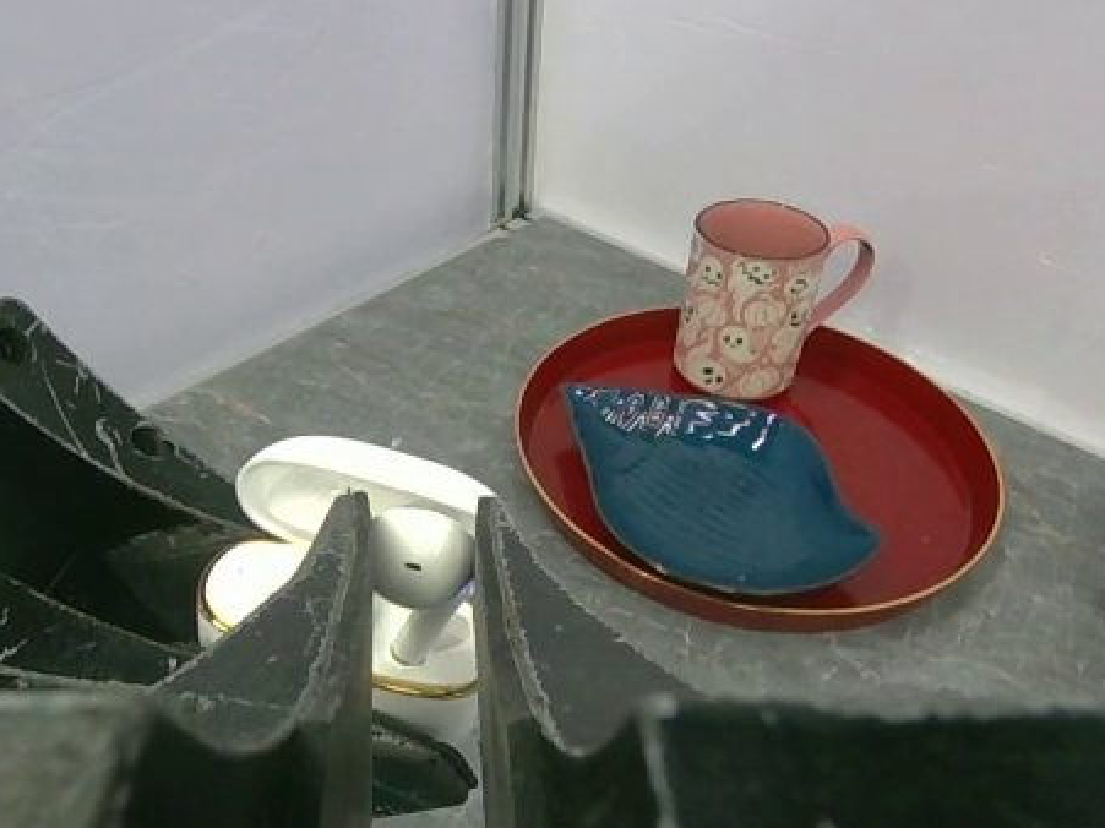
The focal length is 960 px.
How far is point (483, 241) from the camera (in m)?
0.878
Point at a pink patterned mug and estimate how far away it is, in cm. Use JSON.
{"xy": [755, 265], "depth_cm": 60.5}
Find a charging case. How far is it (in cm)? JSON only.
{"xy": [287, 486], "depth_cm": 17.4}
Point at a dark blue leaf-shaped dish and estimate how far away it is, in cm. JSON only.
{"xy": [719, 491], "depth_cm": 57.9}
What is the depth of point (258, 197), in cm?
76.2
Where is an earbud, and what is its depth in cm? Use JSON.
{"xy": [425, 552], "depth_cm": 13.8}
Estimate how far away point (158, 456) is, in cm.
19.2
